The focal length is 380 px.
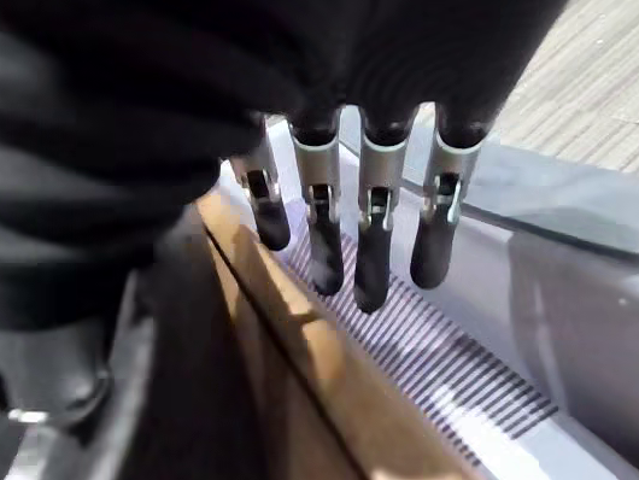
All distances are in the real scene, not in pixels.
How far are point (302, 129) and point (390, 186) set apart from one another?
33 mm

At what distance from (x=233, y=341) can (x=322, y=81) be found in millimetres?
59

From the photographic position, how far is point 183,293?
63 mm

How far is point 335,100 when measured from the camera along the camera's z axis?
0.324 feet

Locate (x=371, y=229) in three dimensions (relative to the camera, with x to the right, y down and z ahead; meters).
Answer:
(0.019, -0.003, 0.137)

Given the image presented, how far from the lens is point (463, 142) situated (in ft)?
0.402

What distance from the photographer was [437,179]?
0.133 metres

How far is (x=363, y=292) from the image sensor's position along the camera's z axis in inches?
5.70

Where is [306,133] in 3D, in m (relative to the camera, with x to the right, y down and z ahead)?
(-0.004, -0.034, 0.126)

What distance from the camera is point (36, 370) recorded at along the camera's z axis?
68 millimetres

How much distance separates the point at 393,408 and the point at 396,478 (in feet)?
0.037

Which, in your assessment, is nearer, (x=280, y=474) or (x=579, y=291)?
(x=280, y=474)

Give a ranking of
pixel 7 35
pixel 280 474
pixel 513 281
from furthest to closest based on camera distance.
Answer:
pixel 513 281
pixel 280 474
pixel 7 35

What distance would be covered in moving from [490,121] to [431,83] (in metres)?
0.030

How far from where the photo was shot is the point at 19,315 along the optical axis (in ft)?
0.228

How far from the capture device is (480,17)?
0.259 feet

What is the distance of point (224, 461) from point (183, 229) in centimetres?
4.1

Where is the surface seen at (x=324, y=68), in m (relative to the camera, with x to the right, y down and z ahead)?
(0.001, -0.033, 0.076)

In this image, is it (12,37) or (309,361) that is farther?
(309,361)

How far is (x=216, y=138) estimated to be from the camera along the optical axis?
5.3 cm

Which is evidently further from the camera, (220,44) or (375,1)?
(375,1)

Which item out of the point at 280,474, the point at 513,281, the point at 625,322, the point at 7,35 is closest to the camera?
the point at 7,35

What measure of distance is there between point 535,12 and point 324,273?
98 mm
